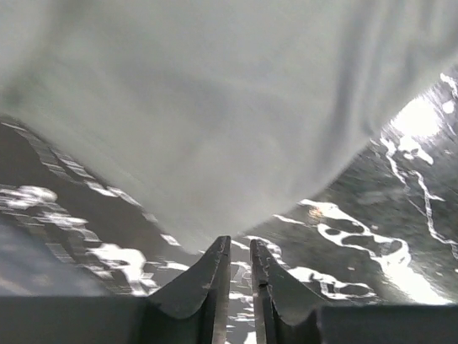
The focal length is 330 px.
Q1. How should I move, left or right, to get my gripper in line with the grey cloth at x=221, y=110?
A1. Left

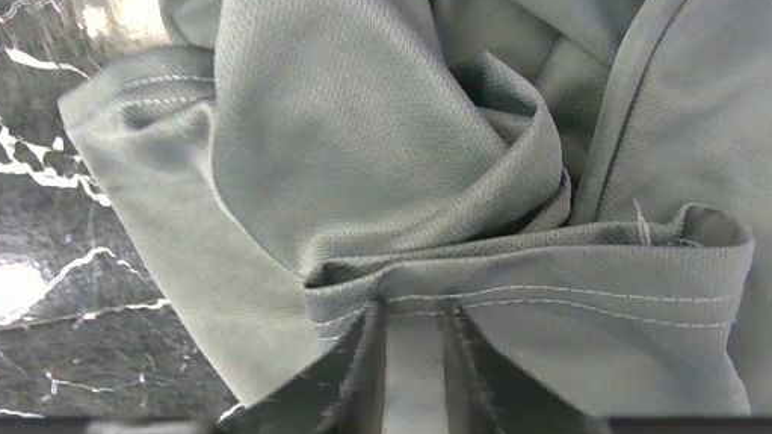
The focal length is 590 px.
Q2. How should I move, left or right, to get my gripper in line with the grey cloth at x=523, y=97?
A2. Right

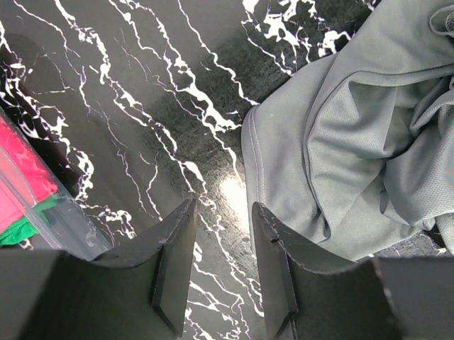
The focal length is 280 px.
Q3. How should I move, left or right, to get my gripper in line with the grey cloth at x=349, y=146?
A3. Right

